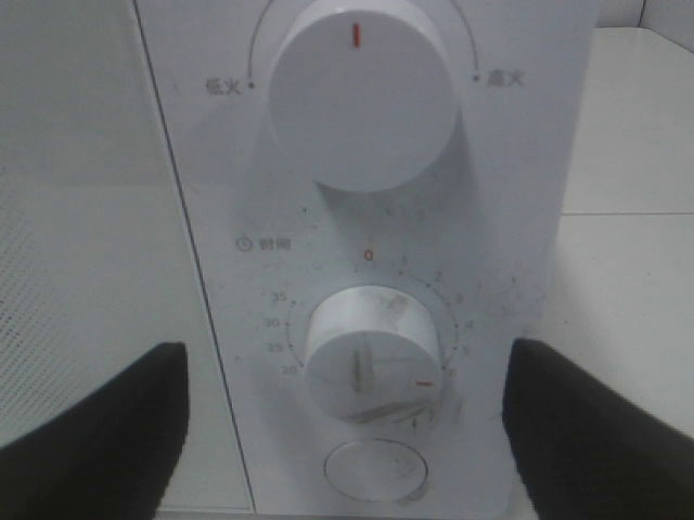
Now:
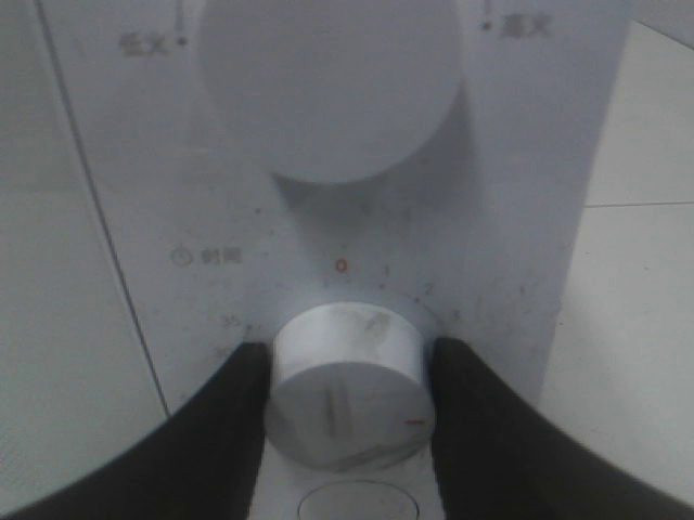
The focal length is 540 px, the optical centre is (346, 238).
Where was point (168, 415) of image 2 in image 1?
[223, 373]
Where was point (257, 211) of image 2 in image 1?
[304, 210]
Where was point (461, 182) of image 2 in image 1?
[464, 192]
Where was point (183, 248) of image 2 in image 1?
[245, 238]
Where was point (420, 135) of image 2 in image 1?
[428, 158]
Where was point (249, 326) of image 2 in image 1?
[294, 301]
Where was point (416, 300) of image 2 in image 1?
[428, 285]
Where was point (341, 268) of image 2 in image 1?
[368, 257]
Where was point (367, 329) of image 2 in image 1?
[387, 306]
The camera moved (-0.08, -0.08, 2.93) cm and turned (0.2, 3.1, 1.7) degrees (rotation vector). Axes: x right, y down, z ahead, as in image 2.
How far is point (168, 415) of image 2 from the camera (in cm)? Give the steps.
Same point in image 1: (223, 373)
Lens distortion: small
Corrected for the turn = (223, 373) rotated by (-0.2, -3.1, -1.7) degrees = (196, 381)
Shift in y = 381 - 415 = -34 px
Pixels from centre = 381 - 238 = 143 px
Depth = (focal length × move down - pixels from centre × move ahead) / shift = (540 × (-0.08) - 143 × 2.93) / (-34) = (-43.2 - 418.99) / (-34) = -462.19 / (-34) = 13.6 cm
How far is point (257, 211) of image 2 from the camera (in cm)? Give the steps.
Same point in image 1: (304, 210)
Lens distortion: small
Corrected for the turn = (304, 210) rotated by (-0.2, -3.1, -1.7) degrees = (274, 213)
Shift in x = 274 - 257 = 17 px
Pixels from centre = 274 - 346 = -72 px
Depth = (focal length × move right - pixels from centre × move ahead) / shift = (540 × (-0.08) - (-72) × 2.93) / 17 = (-43.2 - (-210.96)) / 17 = 167.76 / 17 = 9.9 cm
